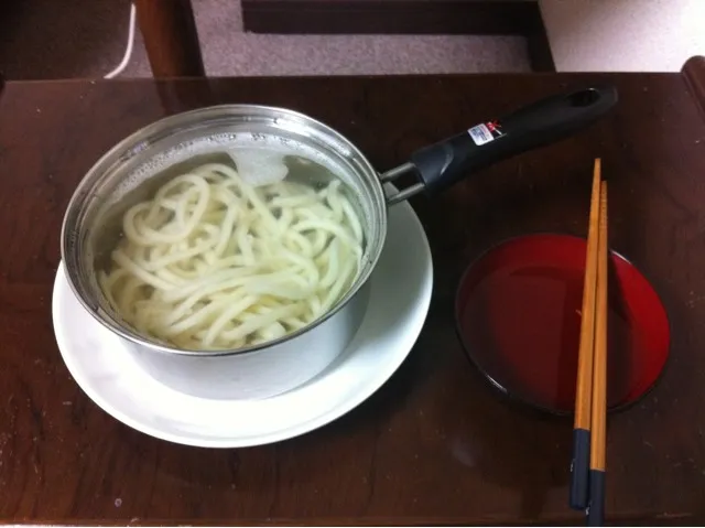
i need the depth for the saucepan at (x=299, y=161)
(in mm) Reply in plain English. 724 mm or so.
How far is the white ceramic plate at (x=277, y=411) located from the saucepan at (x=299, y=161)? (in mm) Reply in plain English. My estimate is 160 mm.
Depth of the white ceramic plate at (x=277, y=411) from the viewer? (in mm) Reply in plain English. I'd estimate 667 mm.
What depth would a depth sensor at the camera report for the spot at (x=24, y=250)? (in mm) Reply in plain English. Depth: 751 mm.
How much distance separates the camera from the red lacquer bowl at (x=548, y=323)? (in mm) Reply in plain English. I'd say 715 mm.
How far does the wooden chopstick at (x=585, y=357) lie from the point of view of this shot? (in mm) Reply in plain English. About 650 mm.
